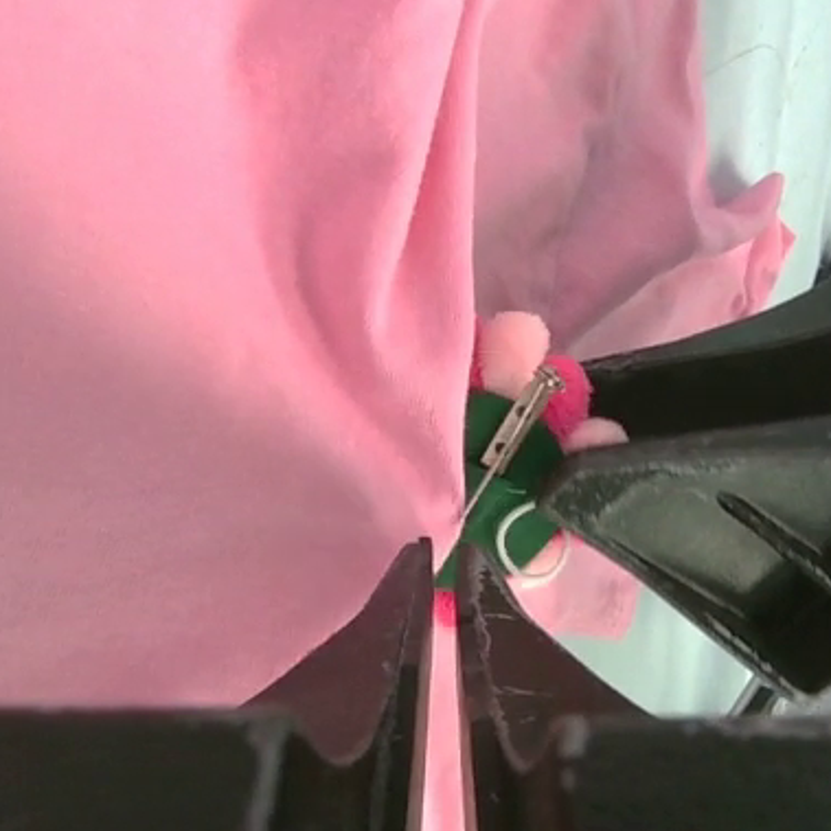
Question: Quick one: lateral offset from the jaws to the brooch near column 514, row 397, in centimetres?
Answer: right: 1.4 cm

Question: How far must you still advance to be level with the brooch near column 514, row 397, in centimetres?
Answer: about 2.9 cm

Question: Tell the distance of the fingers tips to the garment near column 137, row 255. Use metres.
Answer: about 0.069 m

